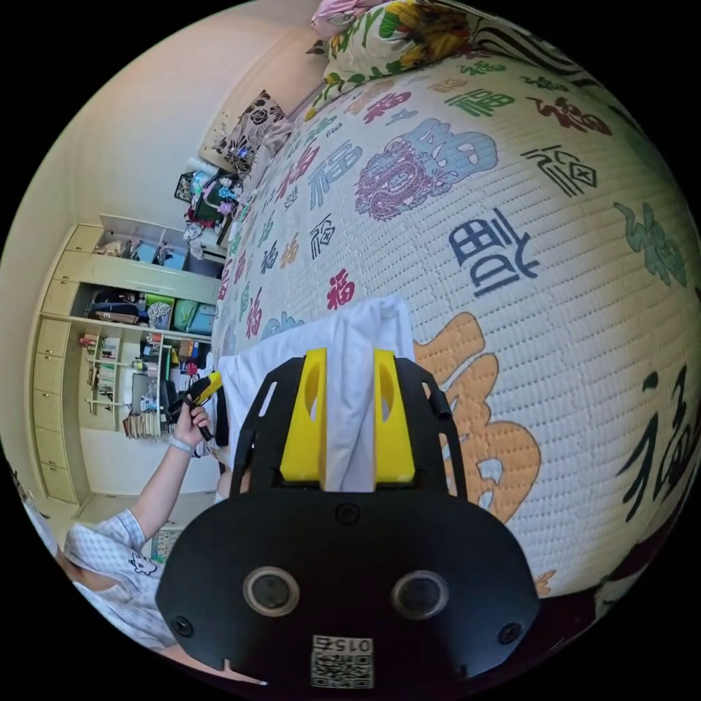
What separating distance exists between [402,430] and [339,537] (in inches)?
1.71

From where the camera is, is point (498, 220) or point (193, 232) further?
point (193, 232)

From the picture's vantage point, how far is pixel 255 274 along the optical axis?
41.8cm

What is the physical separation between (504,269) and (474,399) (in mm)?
86

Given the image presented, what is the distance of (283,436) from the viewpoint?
0.070m

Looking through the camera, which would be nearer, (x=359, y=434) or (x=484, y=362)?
(x=484, y=362)

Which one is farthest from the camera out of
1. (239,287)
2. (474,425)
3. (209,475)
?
(209,475)

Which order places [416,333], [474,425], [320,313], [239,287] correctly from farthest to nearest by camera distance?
[239,287] → [320,313] → [416,333] → [474,425]

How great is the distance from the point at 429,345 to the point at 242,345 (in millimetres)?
419

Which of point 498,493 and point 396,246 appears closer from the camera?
point 498,493

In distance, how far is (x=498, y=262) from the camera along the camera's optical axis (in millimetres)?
107

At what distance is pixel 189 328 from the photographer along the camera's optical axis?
1808mm

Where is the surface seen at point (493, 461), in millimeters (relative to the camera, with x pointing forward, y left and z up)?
(98, -89, -65)

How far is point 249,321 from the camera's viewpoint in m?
0.407

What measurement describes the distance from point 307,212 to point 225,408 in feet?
1.831

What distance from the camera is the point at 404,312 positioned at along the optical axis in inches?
6.08

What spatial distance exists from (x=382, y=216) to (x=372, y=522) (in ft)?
0.745

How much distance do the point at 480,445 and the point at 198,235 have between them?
2.161 metres

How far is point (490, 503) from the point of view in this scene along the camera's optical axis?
0.093 metres

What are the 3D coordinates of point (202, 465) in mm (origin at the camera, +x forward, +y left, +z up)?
(1921, 1815, -1351)

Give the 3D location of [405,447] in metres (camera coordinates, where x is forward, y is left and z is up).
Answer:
(0.066, -0.019, -0.032)

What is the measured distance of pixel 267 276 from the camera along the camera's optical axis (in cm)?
35.8

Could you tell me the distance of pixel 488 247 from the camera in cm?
11.1
